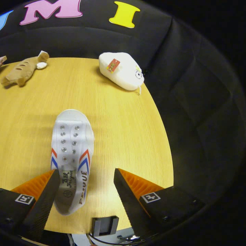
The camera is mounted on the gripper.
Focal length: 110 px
How do the white canvas shoe at pixel (72,150) and the brown plush toy at pixel (24,70) compare, which is closer to the camera?
white canvas shoe
Depth of the white plush toy at pixel (122,71) from the viewer? [cm] No need to be exact. Just the number.
31
If you measured from the camera, would the spot at pixel (90,204) or the spot at pixel (19,187) be closer?
spot at pixel (19,187)
In three-dimensional space, how far apart are the brown plush toy at pixel (24,70) and the spot at pixel (90,204)? [cm] No need to be exact. Just the number.
53
the depth at the wooden table at pixel (13,136)? [cm] No need to be exact. Just the number.
17
Taking depth into account, what's the distance between the white plush toy at pixel (122,71) and the wooden table at pixel (13,136)? [cm] No need to be exact. Just the number.
37
Can you tell how far the spot at pixel (150,90) is from the camera? [cm] No need to be exact. Just the number.
81
